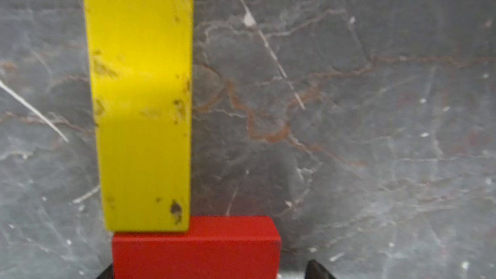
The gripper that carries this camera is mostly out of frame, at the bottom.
### Measure the sideways offset of the long yellow block seen at <141, 85> from the jaws.
1: 2.3 cm right
2: 2.3 cm left
2

### left/right + up/down from the gripper's centerline to the short red block seen at <195, 263>
1: 0.9 cm left and 2.0 cm down
2: 0.9 cm left and 2.0 cm up
2

